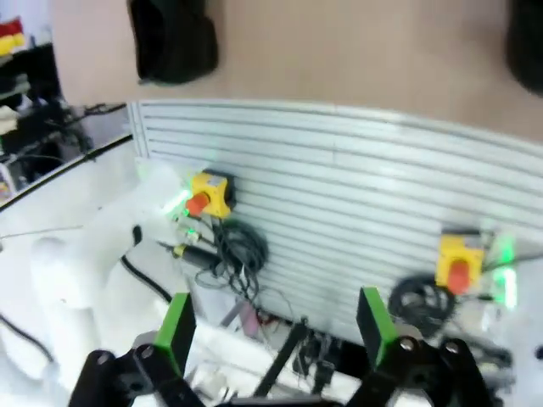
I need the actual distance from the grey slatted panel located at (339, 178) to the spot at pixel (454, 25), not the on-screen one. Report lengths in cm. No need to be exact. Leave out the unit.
33

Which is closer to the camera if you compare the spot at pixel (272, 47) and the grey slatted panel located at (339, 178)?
spot at pixel (272, 47)

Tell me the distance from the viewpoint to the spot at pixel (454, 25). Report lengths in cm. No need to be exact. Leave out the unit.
21

